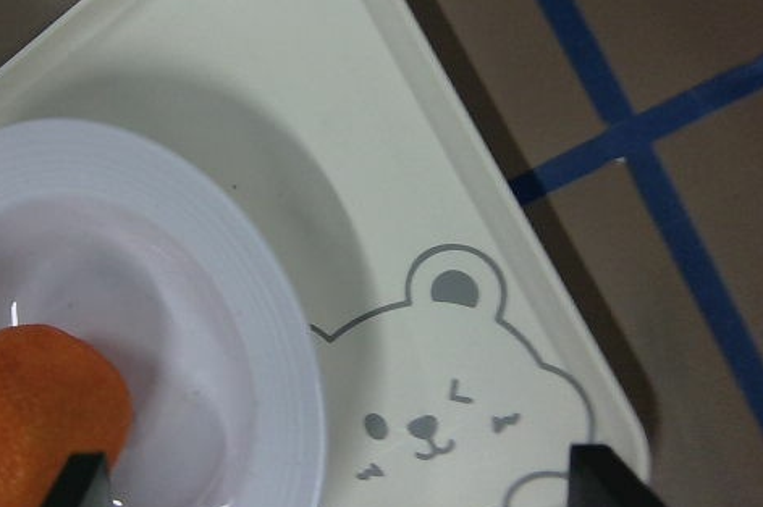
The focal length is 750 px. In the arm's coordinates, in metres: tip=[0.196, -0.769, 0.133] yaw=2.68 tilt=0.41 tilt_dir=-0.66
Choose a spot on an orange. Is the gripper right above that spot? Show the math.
Orange: pixel (33, 396)
Where the gripper would land: (443, 339)
Offset right in the image ≈ -0.149 m
Offset up in the image ≈ -0.023 m
Image right, in the arm's axes = (cos(yaw), sin(yaw)) = (cos(2.68), sin(2.68)) = (-0.895, 0.445)
Image up, in the arm's axes = (-sin(yaw), cos(yaw)) = (-0.445, -0.895)
Move = offset right · image right + offset up · image up = -0.149 · (-0.895, 0.445) + (-0.023) · (-0.445, -0.895) = (0.144, -0.046) m
Goal = tip + move = (0.196, -0.769) + (0.144, -0.046) = (0.340, -0.815) m
Distance to move = √(0.144² + (-0.046)²) = 0.151 m
Lined up (within 0.02 m)? 0.151 ≥ 0.02, so no
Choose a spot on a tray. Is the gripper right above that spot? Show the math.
Tray: pixel (254, 41)
Where the gripper would land: (443, 339)
Offset right in the image ≈ -0.068 m
Offset up in the image ≈ 0.112 m
Image right, in the arm's axes = (cos(yaw), sin(yaw)) = (cos(2.68), sin(2.68)) = (-0.895, 0.445)
Image up, in the arm's axes = (-sin(yaw), cos(yaw)) = (-0.445, -0.895)
Move = offset right · image right + offset up · image up = -0.068 · (-0.895, 0.445) + 0.112 · (-0.445, -0.895) = (0.011, -0.131) m
Goal = tip + move = (0.196, -0.769) + (0.011, -0.131) = (0.207, -0.900) m
Distance to move = √(0.011² + (-0.131)²) = 0.131 m
Lined up (within 0.02 m)? 0.131 ≥ 0.02, so no
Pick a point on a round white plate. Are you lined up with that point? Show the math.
Round white plate: pixel (75, 226)
Where the gripper would land: (443, 339)
Offset right in the image ≈ -0.153 m
Offset up in the image ≈ 0.041 m
Image right, in the arm's axes = (cos(yaw), sin(yaw)) = (cos(2.68), sin(2.68)) = (-0.895, 0.445)
Image up, in the arm's axes = (-sin(yaw), cos(yaw)) = (-0.445, -0.895)
Move = offset right · image right + offset up · image up = -0.153 · (-0.895, 0.445) + 0.041 · (-0.445, -0.895) = (0.119, -0.105) m
Goal = tip + move = (0.196, -0.769) + (0.119, -0.105) = (0.315, -0.874) m
Distance to move = √(0.119² + (-0.105)²) = 0.159 m
Lined up (within 0.02 m)? 0.159 ≥ 0.02, so no
